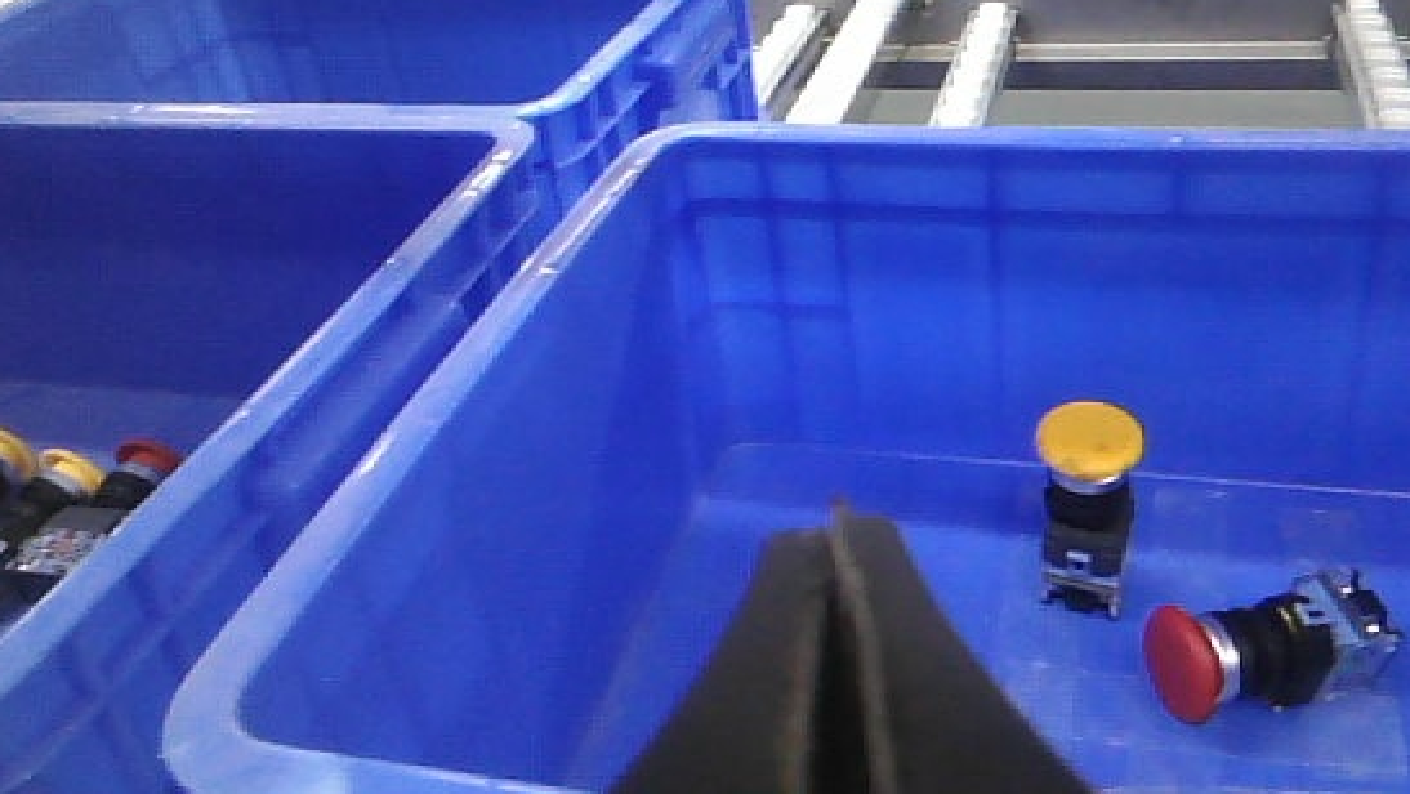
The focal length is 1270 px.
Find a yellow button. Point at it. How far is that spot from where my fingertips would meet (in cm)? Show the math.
Where the fingertips would meet: at (839, 620), depth ≈ 11.7 cm
Yellow button: at (1091, 442), depth ≈ 45.7 cm
Ahead = object depth - fingertip depth = 45.7 - 11.7 = 34.0 cm
Right of the fingertips ≈ 9.9 cm
Down from the fingertips ≈ 2.9 cm
Straight-line distance = √(ahead² + right² + down²) = √(34.0² + 9.9² + 2.9²) = 35.5 cm
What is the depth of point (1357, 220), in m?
0.466
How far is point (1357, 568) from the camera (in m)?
0.496
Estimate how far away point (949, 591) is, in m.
0.508
